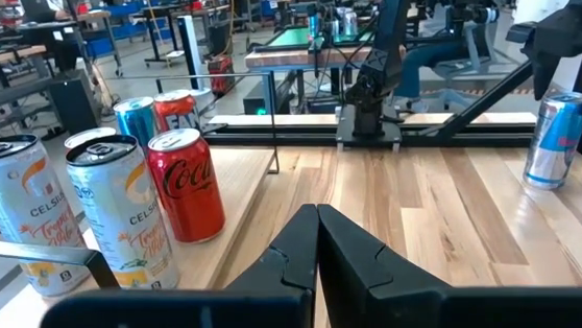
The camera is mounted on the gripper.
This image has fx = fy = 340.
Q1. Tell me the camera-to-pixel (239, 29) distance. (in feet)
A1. 15.6

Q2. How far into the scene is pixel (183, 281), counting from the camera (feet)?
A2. 1.1

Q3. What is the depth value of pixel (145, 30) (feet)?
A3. 16.6

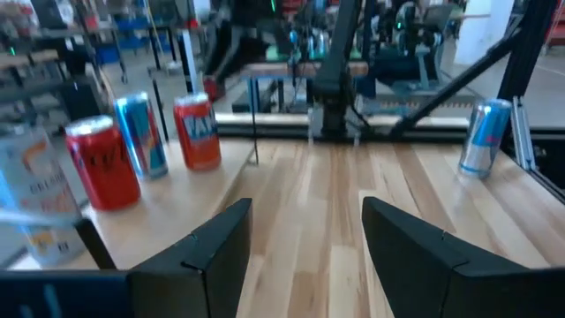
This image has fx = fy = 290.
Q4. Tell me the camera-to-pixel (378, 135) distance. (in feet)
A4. 2.2

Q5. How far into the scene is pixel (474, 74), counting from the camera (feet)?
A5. 1.9

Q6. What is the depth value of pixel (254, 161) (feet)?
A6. 2.1

